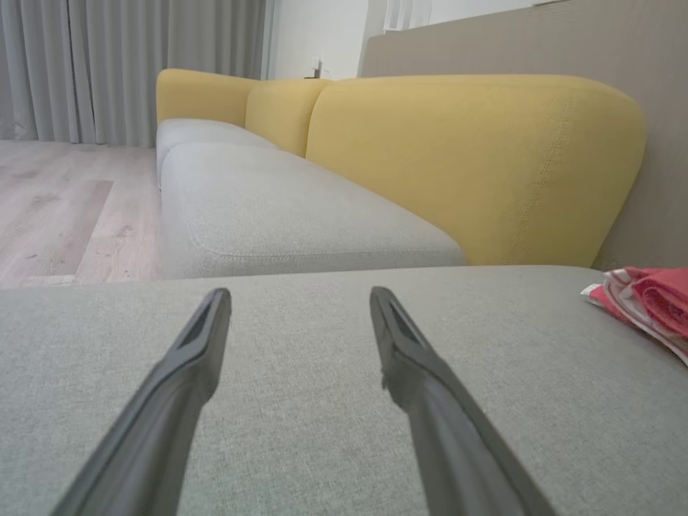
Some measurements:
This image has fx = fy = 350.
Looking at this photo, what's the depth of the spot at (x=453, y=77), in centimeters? About 94.0 centimeters from the camera.
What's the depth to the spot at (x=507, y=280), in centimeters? Looks like 47.9 centimeters.
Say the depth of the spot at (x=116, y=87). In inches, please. 110.1 inches or so.
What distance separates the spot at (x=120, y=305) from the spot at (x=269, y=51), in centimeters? Around 339.6 centimeters.
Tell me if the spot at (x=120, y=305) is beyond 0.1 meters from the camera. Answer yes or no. Yes.
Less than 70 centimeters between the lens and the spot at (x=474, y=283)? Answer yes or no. Yes.
